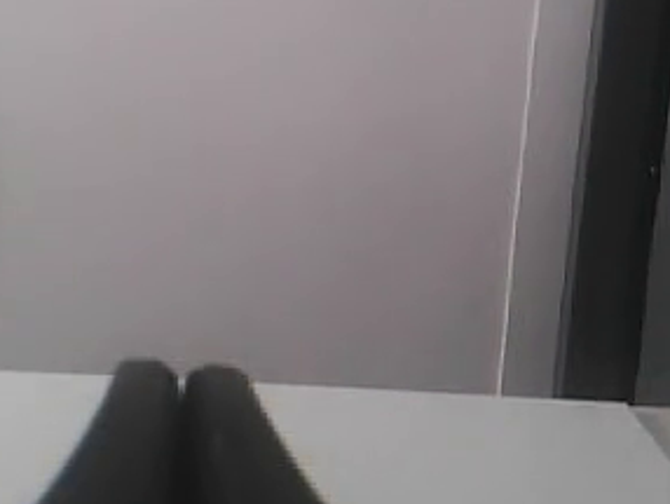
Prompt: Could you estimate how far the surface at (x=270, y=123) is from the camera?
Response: Approx. 42.1in

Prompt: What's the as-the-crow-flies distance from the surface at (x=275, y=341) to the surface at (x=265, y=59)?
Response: Approx. 10.6in

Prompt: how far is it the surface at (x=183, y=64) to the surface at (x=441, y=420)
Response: Approx. 18.1in

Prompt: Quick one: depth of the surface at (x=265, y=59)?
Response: Approx. 41.6in

